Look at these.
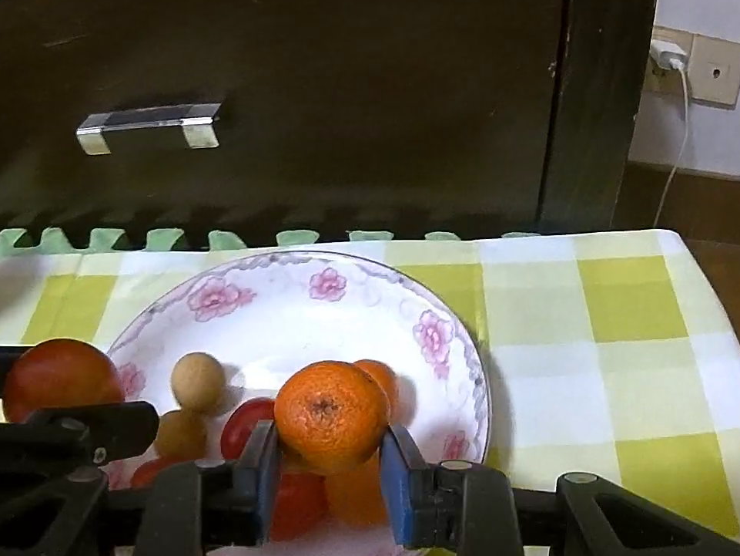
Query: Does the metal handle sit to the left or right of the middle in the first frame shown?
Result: left
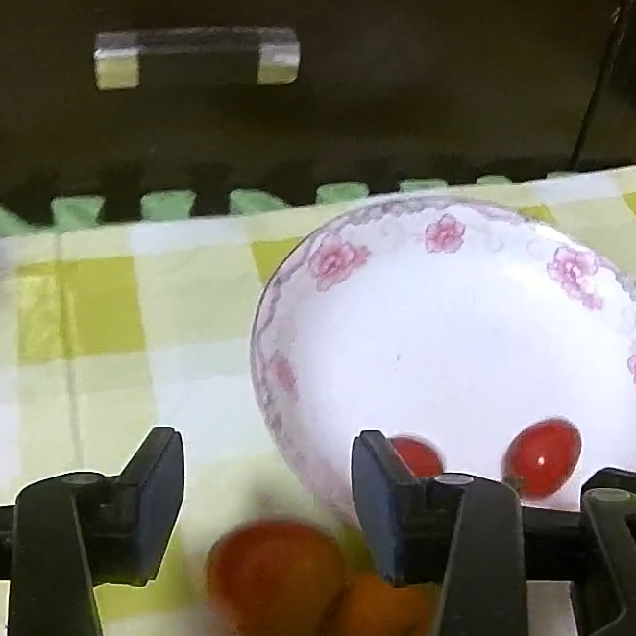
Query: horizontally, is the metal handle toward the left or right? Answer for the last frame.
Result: left
